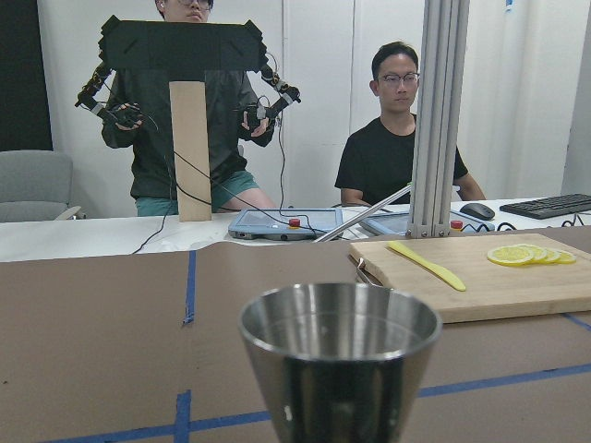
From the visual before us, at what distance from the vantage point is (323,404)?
0.174 m

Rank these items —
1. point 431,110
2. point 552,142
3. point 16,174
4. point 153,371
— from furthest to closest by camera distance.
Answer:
point 552,142, point 16,174, point 431,110, point 153,371

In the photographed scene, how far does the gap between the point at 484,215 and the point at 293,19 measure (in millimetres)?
1720

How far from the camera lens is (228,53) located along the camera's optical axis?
3.869 feet

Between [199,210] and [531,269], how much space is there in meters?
0.932

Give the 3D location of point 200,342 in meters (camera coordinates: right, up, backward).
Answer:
(-0.091, -0.114, -0.412)

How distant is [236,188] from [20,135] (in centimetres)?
131.6

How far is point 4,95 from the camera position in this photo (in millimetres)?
2083

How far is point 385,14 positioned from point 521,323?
2513 millimetres

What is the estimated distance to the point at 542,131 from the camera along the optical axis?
2407 mm

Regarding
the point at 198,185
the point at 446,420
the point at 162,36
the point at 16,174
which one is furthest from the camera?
the point at 16,174

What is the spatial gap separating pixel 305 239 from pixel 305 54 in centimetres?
176.2

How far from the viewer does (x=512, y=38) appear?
244.0 centimetres

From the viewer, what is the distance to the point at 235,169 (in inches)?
65.69

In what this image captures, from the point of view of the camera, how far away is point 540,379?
0.355 m

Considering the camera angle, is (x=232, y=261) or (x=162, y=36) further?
(x=162, y=36)

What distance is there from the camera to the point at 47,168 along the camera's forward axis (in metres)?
2.070

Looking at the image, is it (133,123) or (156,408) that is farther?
(133,123)

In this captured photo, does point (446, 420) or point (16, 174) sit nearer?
point (446, 420)

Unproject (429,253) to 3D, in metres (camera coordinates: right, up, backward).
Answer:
(0.192, -0.042, -0.615)

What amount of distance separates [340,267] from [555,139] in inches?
88.93

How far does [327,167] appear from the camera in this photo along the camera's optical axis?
2.705 m

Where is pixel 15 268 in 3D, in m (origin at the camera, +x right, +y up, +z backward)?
(-0.398, -0.063, -0.607)
